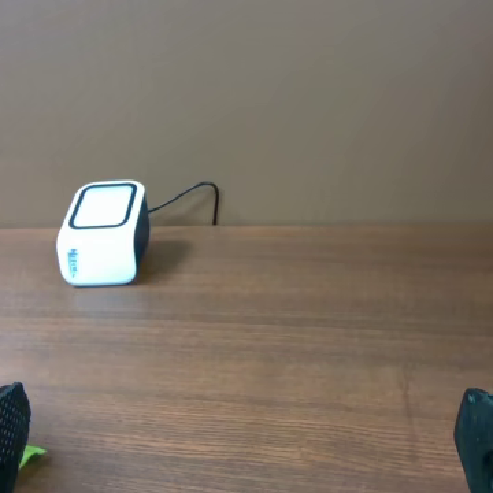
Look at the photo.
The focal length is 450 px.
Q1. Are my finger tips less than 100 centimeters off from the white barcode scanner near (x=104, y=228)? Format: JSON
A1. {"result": true}

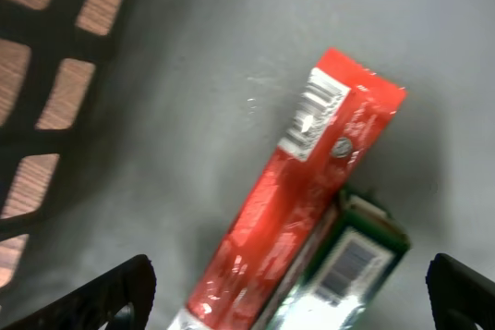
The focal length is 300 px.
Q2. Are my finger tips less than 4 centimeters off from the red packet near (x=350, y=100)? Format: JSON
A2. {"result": false}

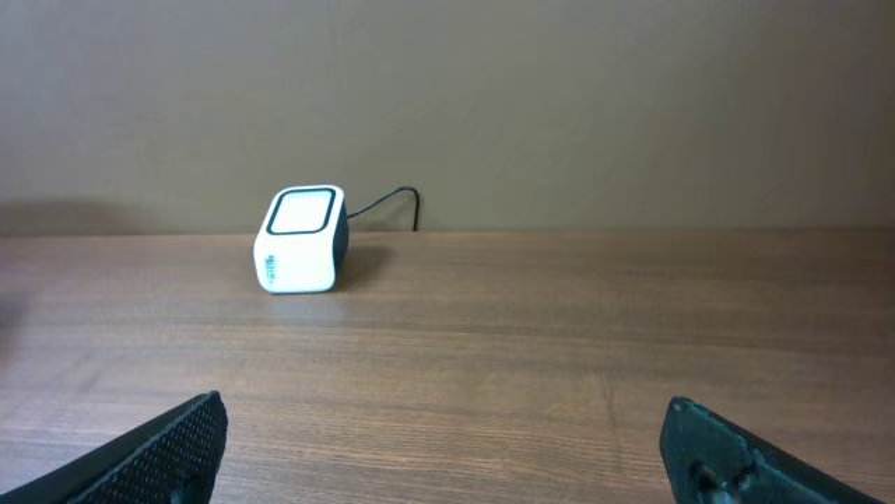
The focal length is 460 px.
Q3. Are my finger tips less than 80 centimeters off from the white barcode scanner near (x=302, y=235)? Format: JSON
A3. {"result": true}

